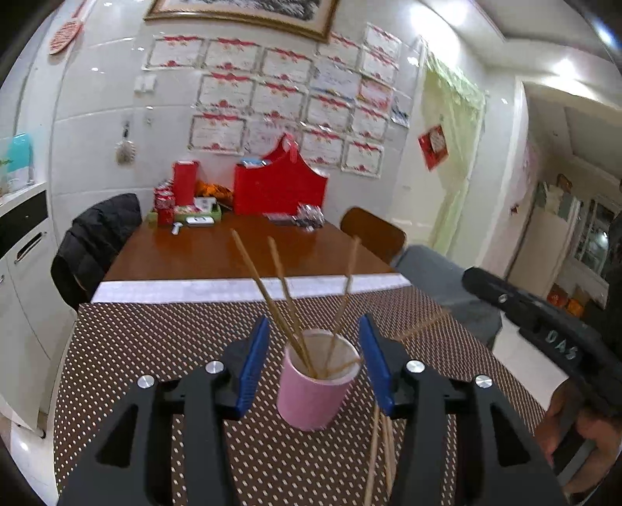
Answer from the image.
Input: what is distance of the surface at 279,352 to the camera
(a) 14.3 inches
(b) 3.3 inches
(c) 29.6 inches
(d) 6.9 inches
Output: (a) 14.3 inches
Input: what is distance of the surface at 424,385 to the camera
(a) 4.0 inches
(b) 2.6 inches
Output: (b) 2.6 inches
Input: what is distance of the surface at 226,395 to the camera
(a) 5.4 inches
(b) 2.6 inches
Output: (b) 2.6 inches
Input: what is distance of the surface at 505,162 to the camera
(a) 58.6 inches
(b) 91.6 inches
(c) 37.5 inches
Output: (a) 58.6 inches
